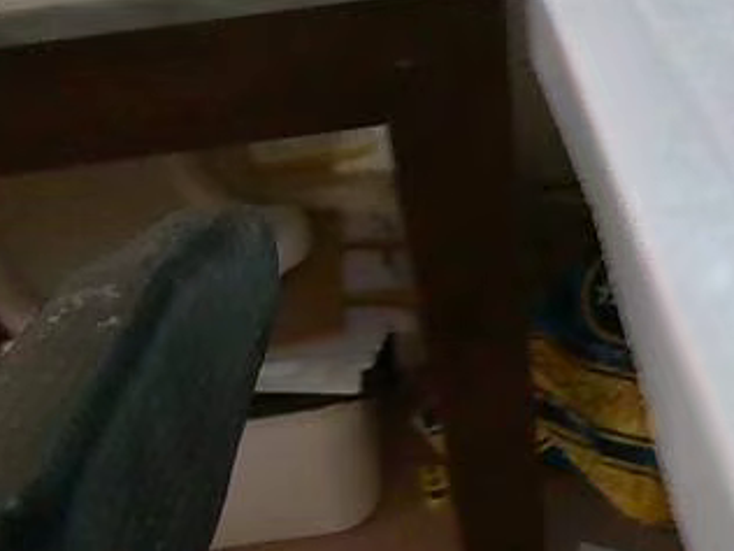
(1) Compute the depth of the spot at pixel [205, 233] in camera coordinates. Roughly is fine. Reply in plain English.
Solution: The range from the camera to the spot at pixel [205, 233] is 9 centimeters.
(2) Judging from the image, how far is the spot at pixel [423, 115] from the spot at pixel [693, 512]? Roughly is fine. Reply in plain English.
Solution: The estimated distance from the spot at pixel [693, 512] to the spot at pixel [423, 115] is 31 centimeters.
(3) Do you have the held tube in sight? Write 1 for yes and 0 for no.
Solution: 0
(4) Give me the depth of the white bin. Roughly is fine. Reply in plain English.
Solution: The camera sees the white bin at a depth of 93 centimeters.
